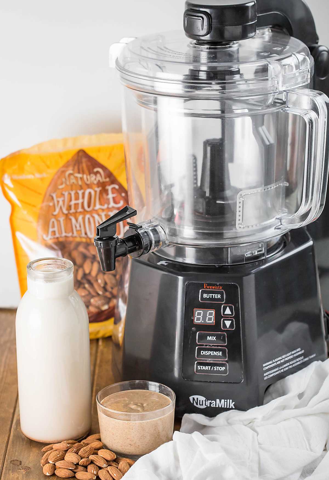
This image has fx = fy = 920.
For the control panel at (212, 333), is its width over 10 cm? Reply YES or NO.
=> NO.
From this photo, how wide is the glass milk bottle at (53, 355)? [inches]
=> roughly 2.9 in
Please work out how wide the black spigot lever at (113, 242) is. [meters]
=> Probably around 0.048 m.
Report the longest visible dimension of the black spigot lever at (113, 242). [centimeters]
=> I'd put the black spigot lever at (113, 242) at 6.7 cm.
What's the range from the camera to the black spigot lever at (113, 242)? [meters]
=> It's 0.886 m away.
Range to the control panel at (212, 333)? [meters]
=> Roughly 0.937 m.
